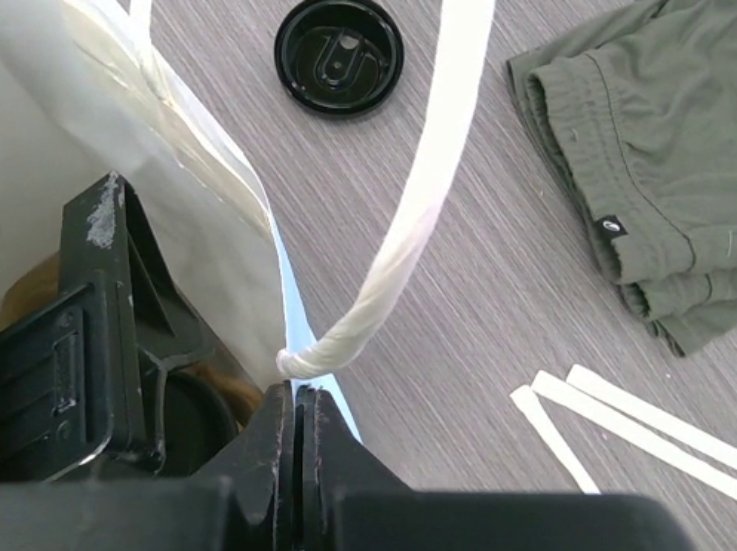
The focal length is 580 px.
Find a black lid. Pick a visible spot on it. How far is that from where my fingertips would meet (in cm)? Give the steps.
Where the fingertips would meet: at (302, 404), depth ~ 14.9 cm
Black lid: at (338, 45), depth ~ 41.4 cm
Forward = object depth - fingertip depth = 41.4 - 14.9 = 26.5 cm
Right of the fingertips ~ 2.1 cm
Down from the fingertips ~ -22.5 cm
Distance = sqrt(forward**2 + right**2 + down**2) = sqrt(26.5**2 + 2.1**2 + (-22.5)**2) = 34.8 cm
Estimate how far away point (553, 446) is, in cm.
38.4
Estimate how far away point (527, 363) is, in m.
0.395
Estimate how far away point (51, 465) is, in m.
0.113
